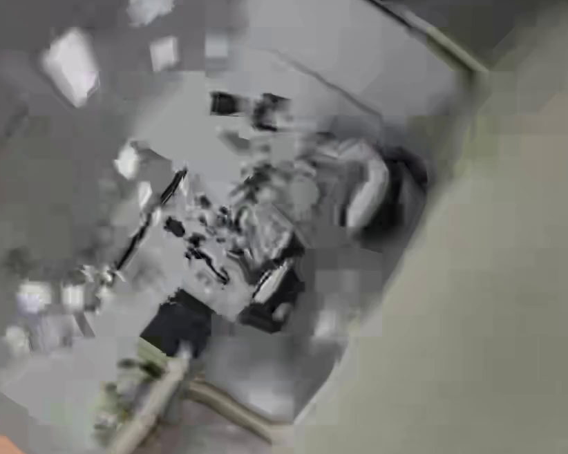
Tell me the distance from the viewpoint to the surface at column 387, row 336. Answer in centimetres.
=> Approx. 92.9 cm.
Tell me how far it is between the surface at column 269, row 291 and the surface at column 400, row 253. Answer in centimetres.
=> Approx. 167.2 cm.
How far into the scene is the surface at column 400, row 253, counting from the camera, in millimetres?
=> Approx. 2442 mm.
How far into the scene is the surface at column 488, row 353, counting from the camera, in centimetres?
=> Approx. 58.4 cm.
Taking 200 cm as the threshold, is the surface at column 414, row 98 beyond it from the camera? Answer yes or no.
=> Yes.
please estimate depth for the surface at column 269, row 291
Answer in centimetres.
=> Approx. 378.4 cm.
